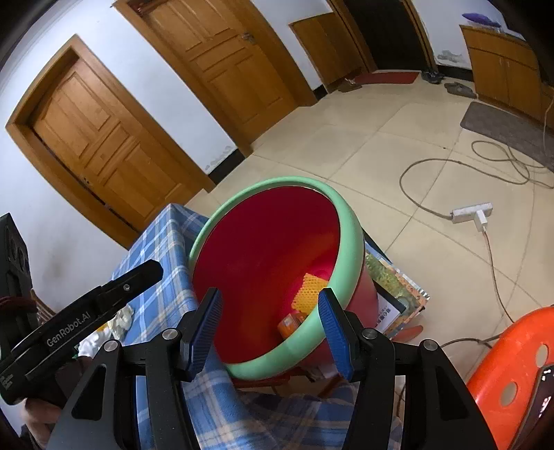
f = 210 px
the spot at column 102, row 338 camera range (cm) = 21.9
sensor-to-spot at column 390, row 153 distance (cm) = 92.8
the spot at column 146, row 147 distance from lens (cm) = 150.3
